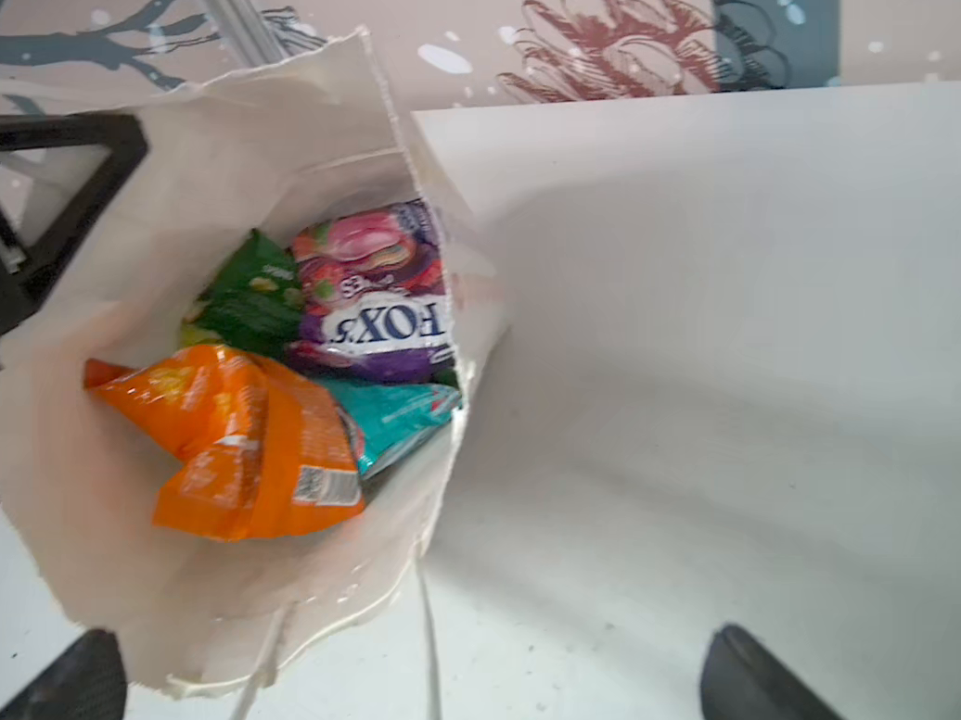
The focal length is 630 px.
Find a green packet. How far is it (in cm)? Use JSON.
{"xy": [247, 307], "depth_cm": 38.7}
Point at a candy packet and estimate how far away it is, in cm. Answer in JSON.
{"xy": [377, 326], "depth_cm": 37.7}
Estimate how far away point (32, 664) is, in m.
0.468
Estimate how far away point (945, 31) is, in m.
0.428
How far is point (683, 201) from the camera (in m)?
0.469
